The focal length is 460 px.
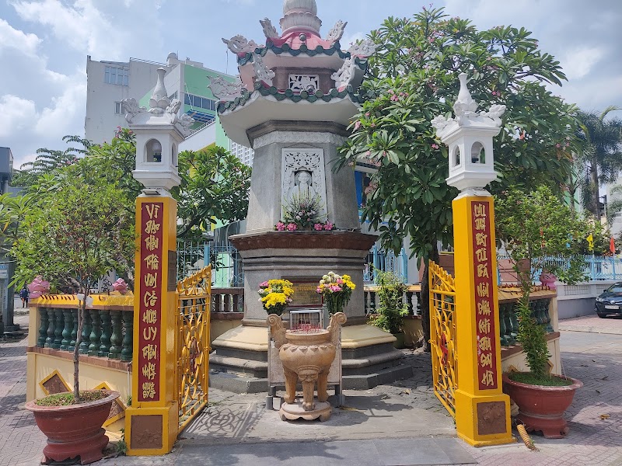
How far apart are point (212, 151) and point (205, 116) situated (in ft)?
75.1

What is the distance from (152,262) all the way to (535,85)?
21.7ft

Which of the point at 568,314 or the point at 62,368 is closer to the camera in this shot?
the point at 62,368

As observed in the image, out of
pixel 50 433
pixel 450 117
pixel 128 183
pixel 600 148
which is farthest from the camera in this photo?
pixel 600 148

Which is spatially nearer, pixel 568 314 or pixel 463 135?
pixel 463 135

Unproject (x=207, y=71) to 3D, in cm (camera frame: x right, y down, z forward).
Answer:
(-739, -1162, 3316)

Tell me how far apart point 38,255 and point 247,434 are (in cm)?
307

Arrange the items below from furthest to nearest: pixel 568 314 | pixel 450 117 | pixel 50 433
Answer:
pixel 568 314 → pixel 450 117 → pixel 50 433

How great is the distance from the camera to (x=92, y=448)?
15.4 ft

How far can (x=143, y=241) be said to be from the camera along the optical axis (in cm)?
511

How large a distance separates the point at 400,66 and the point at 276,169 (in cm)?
313

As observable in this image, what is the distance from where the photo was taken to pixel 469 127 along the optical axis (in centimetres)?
525

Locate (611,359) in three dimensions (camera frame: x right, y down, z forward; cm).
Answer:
(668, 283, 1028)

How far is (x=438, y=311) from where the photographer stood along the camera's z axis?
610 cm

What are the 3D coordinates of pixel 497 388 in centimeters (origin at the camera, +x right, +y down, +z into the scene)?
(204, 171, 507)

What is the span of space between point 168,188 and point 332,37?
5.49 m

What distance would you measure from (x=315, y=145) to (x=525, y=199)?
408 centimetres

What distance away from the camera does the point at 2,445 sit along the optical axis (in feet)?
17.6

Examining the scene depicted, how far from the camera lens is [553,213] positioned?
5.59 meters

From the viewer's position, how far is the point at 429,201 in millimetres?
6594

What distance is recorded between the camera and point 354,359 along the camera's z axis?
7.48m

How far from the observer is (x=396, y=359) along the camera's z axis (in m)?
8.05

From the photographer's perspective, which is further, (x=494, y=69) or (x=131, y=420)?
(x=494, y=69)
